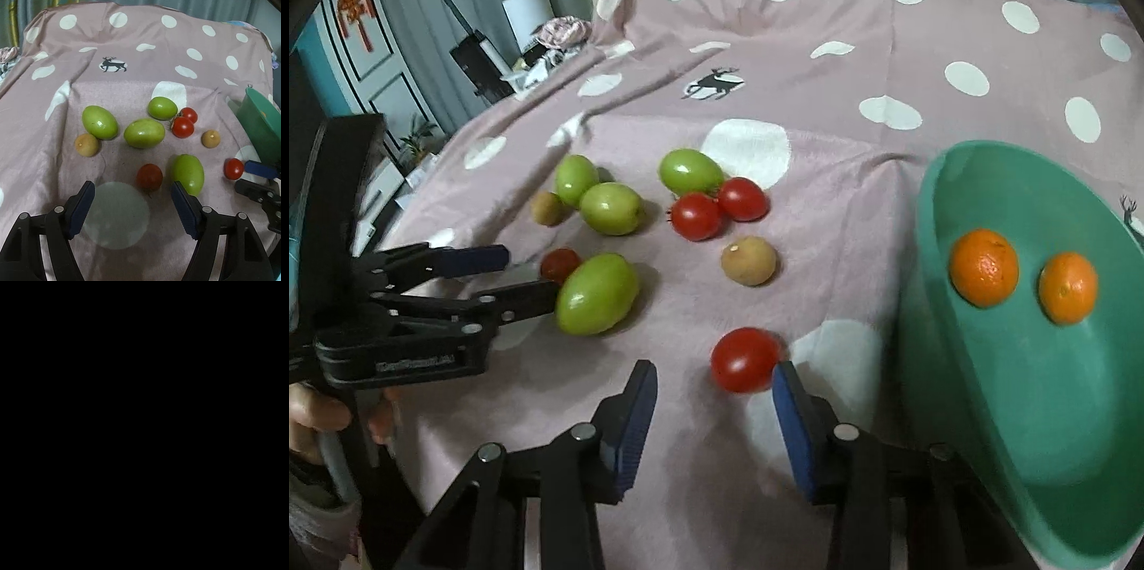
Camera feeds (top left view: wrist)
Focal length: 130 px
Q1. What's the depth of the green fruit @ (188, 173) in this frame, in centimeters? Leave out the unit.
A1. 11.9

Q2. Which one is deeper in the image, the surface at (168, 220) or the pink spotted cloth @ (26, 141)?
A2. pink spotted cloth @ (26, 141)

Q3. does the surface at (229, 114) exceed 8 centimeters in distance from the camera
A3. yes

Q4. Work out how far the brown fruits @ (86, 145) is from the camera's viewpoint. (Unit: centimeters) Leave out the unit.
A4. 13.2

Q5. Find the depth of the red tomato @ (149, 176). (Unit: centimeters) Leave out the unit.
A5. 12.0

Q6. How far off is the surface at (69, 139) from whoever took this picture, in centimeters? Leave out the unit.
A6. 14.5

